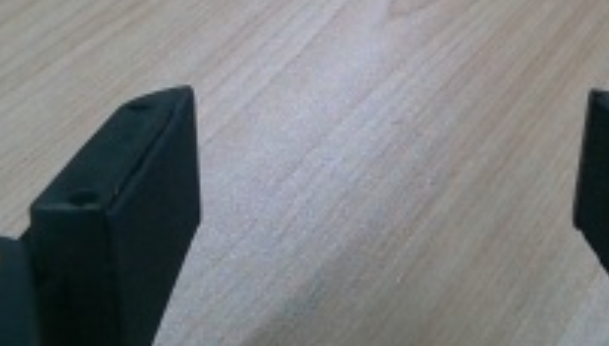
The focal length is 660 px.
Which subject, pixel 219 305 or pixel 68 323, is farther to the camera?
pixel 219 305

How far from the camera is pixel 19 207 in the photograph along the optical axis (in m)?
0.140

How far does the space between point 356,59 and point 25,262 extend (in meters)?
0.107

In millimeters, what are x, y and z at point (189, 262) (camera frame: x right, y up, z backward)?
(-23, -17, -134)

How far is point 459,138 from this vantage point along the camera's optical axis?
0.148 metres

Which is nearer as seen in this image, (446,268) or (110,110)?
(446,268)

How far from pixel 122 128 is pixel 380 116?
0.253 feet

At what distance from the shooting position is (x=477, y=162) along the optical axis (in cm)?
14.5

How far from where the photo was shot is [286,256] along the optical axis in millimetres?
134

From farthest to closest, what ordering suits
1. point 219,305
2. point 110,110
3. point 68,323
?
point 110,110, point 219,305, point 68,323

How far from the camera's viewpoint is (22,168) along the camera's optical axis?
0.476 feet

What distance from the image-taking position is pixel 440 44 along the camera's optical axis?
16.2 centimetres

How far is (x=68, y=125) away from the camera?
5.93 inches

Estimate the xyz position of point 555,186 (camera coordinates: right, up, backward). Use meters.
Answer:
(0.054, -0.003, -0.141)

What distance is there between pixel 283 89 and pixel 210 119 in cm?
1.9

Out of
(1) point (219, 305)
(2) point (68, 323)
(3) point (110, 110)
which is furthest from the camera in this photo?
(3) point (110, 110)

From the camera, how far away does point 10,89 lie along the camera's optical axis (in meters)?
0.156

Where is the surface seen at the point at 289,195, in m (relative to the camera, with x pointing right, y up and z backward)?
(-0.003, -0.005, -0.141)

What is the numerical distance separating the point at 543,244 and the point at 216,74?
0.083 m

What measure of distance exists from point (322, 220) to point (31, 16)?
0.094m

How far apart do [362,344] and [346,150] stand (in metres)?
0.042

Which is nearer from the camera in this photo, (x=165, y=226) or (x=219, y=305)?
(x=165, y=226)

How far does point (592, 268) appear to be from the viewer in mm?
132
